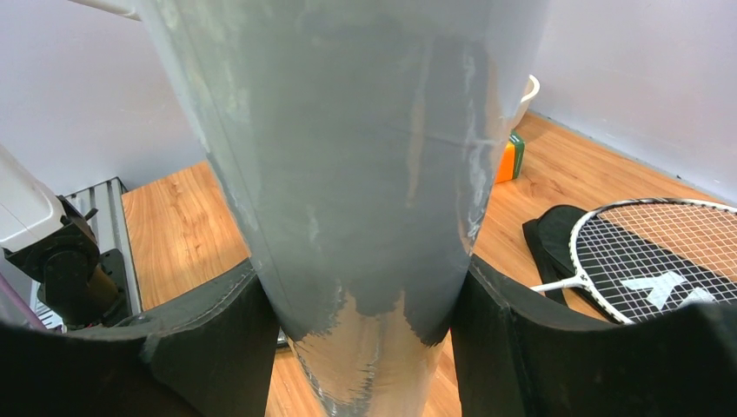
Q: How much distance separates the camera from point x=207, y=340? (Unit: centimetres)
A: 7.6 cm
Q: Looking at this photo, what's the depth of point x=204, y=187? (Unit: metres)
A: 0.647 m
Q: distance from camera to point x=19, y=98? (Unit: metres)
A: 0.561 m
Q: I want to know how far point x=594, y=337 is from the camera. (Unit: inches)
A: 1.9 in
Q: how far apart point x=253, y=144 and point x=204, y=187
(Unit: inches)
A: 25.2 in
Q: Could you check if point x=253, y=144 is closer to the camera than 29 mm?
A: no
